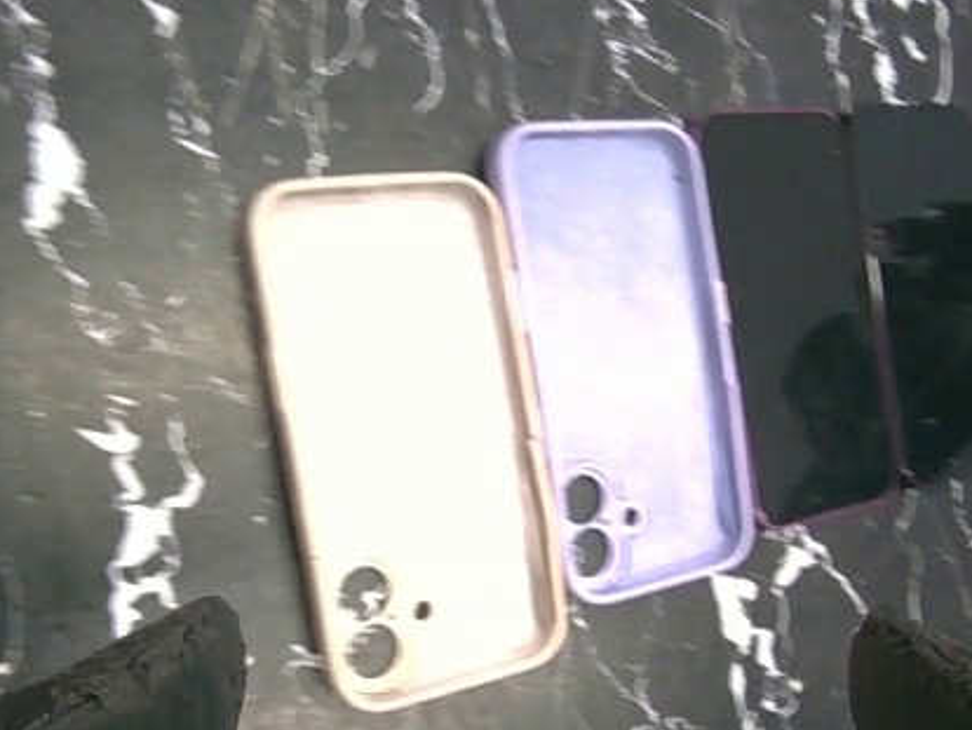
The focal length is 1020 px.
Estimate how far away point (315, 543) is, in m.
0.284
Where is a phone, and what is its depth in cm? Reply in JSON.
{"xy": [815, 381], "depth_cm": 36.6}
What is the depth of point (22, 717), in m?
0.096
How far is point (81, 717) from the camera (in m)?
0.099
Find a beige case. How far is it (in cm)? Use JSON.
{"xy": [400, 381], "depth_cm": 30.0}
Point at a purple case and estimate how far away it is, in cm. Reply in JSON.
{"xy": [595, 181], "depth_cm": 32.8}
